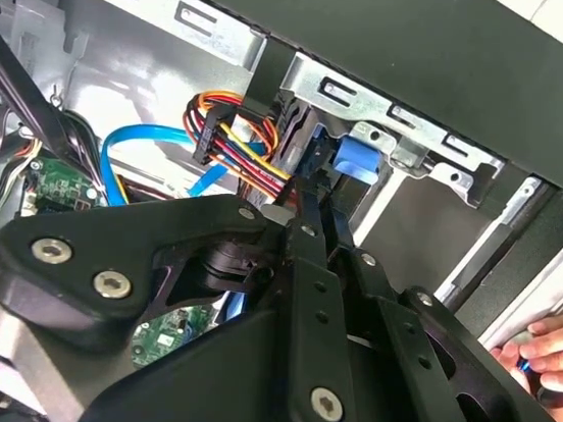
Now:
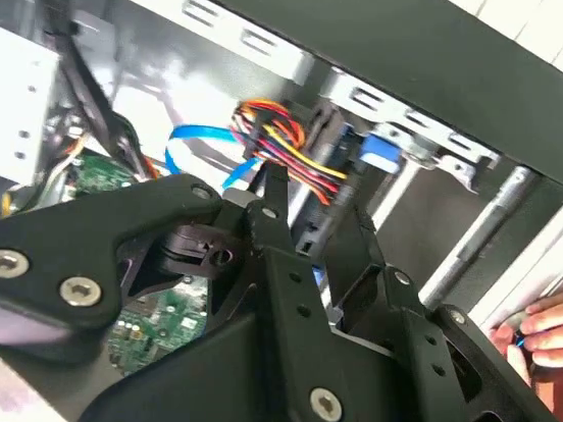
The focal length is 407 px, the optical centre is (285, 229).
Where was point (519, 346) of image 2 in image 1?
[526, 368]
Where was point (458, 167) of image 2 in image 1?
[454, 177]
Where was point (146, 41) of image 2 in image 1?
[110, 32]
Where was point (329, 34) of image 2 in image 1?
[287, 8]
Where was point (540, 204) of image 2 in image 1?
[554, 223]
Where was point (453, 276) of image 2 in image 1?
[448, 307]
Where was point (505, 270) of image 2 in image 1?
[510, 301]
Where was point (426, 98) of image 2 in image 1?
[413, 91]
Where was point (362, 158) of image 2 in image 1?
[336, 166]
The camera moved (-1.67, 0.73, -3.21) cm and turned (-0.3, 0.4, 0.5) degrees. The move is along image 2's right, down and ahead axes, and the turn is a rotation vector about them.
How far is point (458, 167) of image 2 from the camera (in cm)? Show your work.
Match in image 1: (454, 177)
Lens distortion: small
Corrected for the turn = (454, 177) rotated by (0.3, -0.4, -0.5) degrees = (450, 174)
Shift in x = 450 - 458 = -8 px, too small to triangulate
Depth by eye ≈ 18.5 cm
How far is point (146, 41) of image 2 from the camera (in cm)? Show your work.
Match in image 1: (110, 32)
Lens distortion: small
Corrected for the turn = (110, 32) rotated by (0.3, -0.4, -0.5) degrees = (104, 30)
Shift in x = 104 - 146 = -42 px
Pixels from centre = 104 - 285 = -181 px
Depth = (focal length · move right - pixels from centre · move ahead) / shift = (407 · (-1.67) - (-181) · (-3.21)) / (-42) = (-679.69 - 581.01) / (-42) = -1260.7 / (-42) = 30.0 cm
